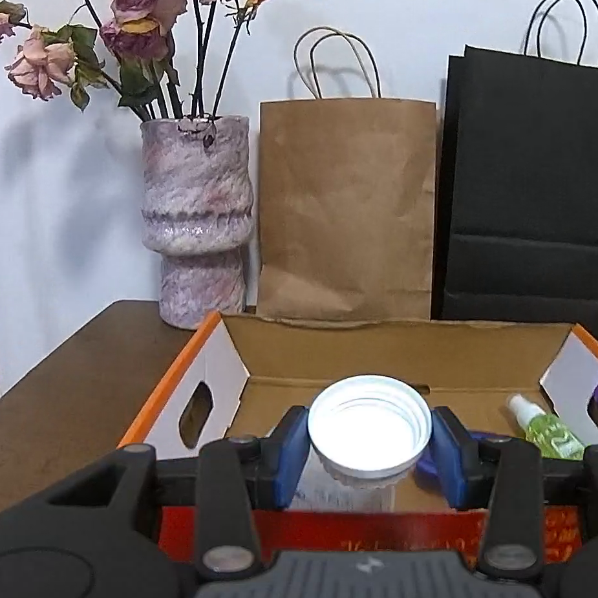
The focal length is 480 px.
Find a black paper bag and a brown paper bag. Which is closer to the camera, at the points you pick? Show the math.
Black paper bag: at (553, 155), depth ~ 47.6 cm
Brown paper bag: at (348, 170), depth ~ 53.2 cm
Compare the depths: 47.6 < 53.2
Closer: black paper bag
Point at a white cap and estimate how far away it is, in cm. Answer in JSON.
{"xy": [520, 406], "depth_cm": 38.0}
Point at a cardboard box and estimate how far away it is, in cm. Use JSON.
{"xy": [244, 368], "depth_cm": 42.9}
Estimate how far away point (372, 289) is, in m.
0.556
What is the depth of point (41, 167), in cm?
58.5
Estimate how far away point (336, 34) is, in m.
0.510
